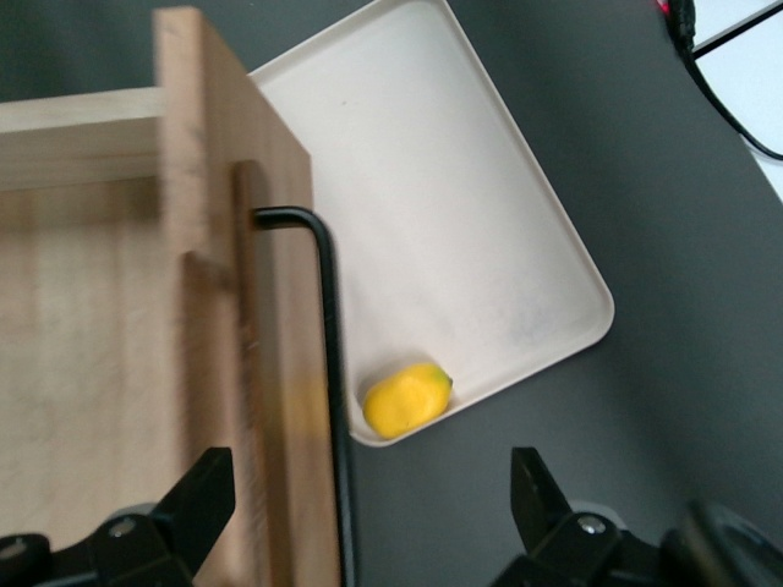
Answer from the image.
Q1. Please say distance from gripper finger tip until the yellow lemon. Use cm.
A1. 24.7 cm

